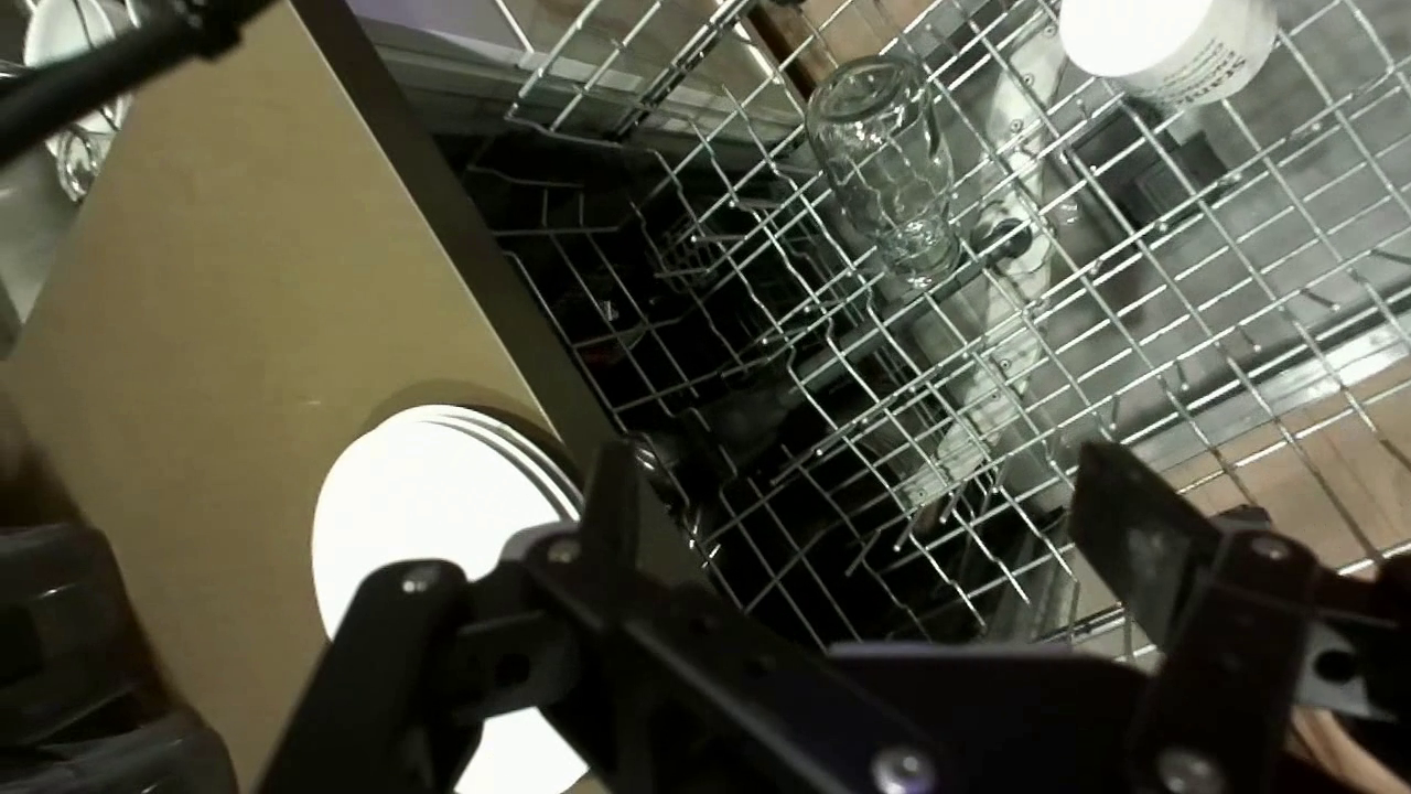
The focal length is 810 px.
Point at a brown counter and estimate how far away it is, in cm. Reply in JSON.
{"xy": [255, 265], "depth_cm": 48.3}
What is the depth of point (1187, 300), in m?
0.539
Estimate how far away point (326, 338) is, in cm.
46.3
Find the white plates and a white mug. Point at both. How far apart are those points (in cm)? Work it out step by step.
White plates: at (430, 508), depth ≈ 40.7 cm
White mug: at (1169, 45), depth ≈ 42.2 cm
Offset in the image plane ≈ 44.9 cm
Depth offset = 42.2 − 40.7 = 1.5 cm
Straight-line distance = √(offset in the image plane² + depth offset²) = √(44.9² + 1.5²) = 44.9 cm
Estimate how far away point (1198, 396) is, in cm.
55.2
